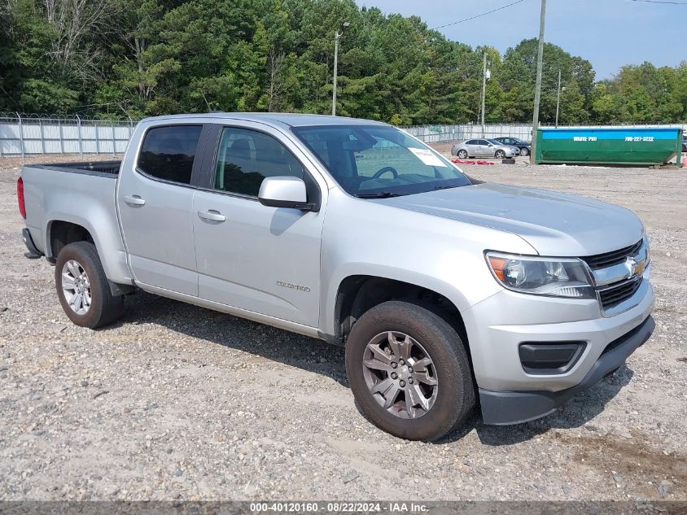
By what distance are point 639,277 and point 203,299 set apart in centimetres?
298

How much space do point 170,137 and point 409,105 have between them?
72.9 metres

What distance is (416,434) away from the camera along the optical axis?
3830 mm

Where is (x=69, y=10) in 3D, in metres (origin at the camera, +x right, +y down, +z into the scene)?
(-19.40, -17.47, 47.05)

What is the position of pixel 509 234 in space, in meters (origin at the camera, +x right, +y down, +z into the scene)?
(0.87, -0.12, 3.48)

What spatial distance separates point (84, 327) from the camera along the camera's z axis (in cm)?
596

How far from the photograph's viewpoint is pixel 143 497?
3.34 metres

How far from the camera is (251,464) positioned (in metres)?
3.66

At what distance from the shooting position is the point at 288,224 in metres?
4.28

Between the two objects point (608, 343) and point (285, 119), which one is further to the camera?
point (285, 119)

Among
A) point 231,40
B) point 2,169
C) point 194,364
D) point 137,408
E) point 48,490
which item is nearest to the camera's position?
point 48,490

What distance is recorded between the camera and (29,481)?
3.48 meters

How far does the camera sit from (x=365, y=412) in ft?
13.4

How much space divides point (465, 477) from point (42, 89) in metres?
44.8

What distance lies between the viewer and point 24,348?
545 cm

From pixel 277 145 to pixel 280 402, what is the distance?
5.75ft

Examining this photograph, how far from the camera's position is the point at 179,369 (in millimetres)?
5050

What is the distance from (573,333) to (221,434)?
2108 mm

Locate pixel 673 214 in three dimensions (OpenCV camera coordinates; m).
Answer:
(6.90, -0.90, 13.89)

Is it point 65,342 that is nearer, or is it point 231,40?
point 65,342

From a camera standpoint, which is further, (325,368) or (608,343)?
(325,368)

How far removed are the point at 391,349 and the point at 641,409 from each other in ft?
5.94

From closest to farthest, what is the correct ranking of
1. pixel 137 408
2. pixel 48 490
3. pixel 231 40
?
pixel 48 490, pixel 137 408, pixel 231 40
